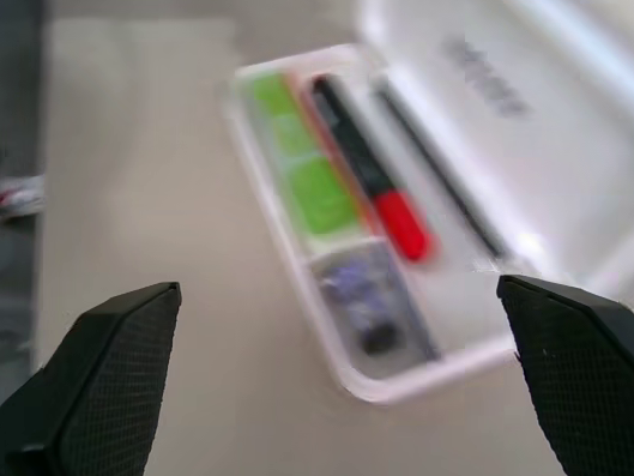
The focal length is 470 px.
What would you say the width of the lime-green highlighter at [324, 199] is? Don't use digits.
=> one inch
